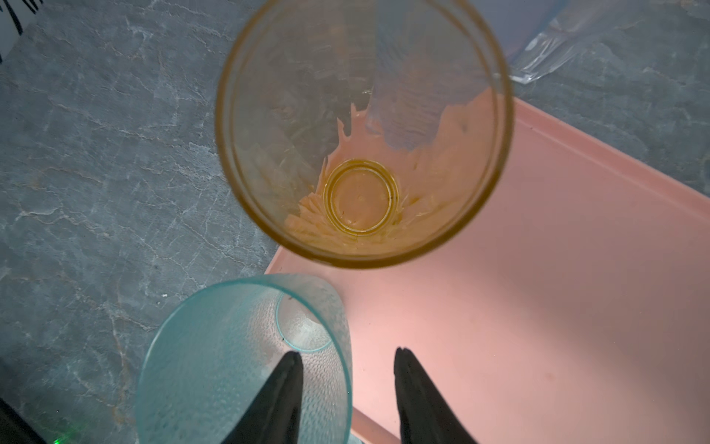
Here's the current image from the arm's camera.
Distance of point column 179, row 57 from the lens (centimetres)? Round it. -> 23 cm
Could you estimate how far point column 415, row 314 is from the camera (centimetres)? Round it. -> 20 cm
Please report the distance between the lens and point column 578, row 386. Measure in centimetres. Round it. -> 19 cm
Camera-to-point column 639, row 52 range (centimetres)? Round it. -> 21 cm
Between point column 468, row 417 and point column 78, row 66, which is nearer the lens? -> point column 468, row 417
What's the z-distance of point column 359, row 226 from the camera (centimetres)? Round it. -> 21 cm
distance from point column 639, row 52 to point column 578, row 386 (centimetres)? Round it. -> 26 cm
How far is point column 179, row 57 located from point column 359, row 226 (centimetres)? Round it. -> 23 cm
